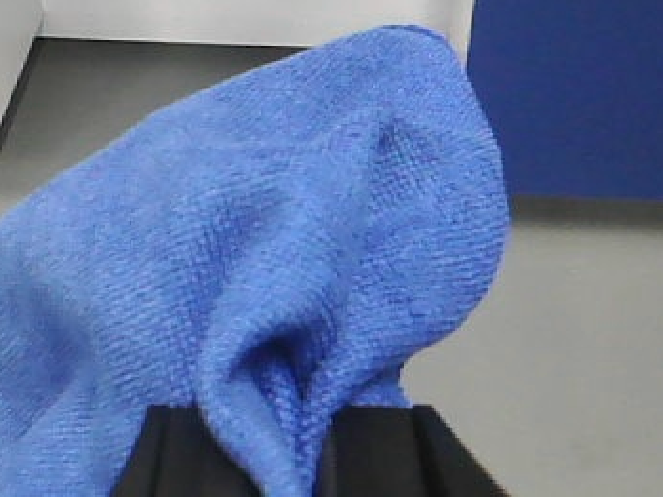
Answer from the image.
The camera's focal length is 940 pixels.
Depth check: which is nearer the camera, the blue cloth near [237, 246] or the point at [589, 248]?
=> blue cloth near [237, 246]
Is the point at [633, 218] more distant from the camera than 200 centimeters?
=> no
